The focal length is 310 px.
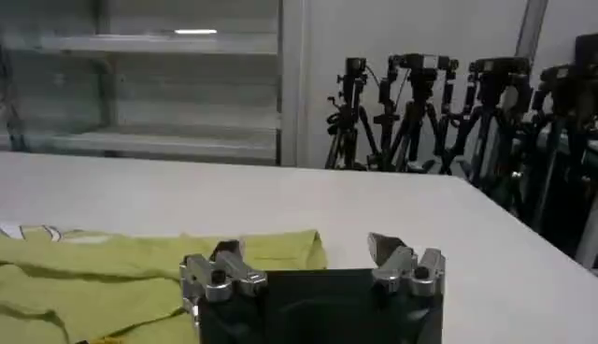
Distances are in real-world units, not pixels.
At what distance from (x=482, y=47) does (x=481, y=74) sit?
1.320 feet

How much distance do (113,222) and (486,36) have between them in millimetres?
1707

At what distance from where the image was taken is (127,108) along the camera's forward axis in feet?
4.97

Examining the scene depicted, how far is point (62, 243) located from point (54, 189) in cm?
24.2

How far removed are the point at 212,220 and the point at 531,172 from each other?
1.26 meters

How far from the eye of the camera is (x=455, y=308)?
29.0 centimetres

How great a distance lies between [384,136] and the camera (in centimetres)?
119.1

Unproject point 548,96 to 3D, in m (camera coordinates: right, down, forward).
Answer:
(1.047, -0.344, 1.300)

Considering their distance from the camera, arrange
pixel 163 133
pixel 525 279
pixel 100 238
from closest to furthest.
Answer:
pixel 525 279
pixel 100 238
pixel 163 133

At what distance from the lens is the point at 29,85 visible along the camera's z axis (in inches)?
43.98

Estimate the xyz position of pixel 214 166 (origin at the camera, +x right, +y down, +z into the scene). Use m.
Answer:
(-0.197, -0.025, 0.690)

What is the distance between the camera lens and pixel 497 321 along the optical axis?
27.6 cm

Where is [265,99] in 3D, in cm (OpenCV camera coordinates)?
(-17.2, -36.5, 144.4)

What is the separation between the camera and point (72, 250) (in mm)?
346

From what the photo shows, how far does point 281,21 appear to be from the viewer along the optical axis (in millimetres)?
907

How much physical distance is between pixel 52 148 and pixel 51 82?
0.26 meters

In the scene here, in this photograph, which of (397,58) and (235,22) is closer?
(397,58)

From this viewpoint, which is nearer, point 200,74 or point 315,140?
point 200,74

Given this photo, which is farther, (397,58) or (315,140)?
(315,140)

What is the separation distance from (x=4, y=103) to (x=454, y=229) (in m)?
1.41

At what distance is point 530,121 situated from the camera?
1.24 m

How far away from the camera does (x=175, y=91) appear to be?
147.2cm

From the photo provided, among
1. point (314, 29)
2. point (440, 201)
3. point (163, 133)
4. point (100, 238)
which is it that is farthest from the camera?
point (314, 29)
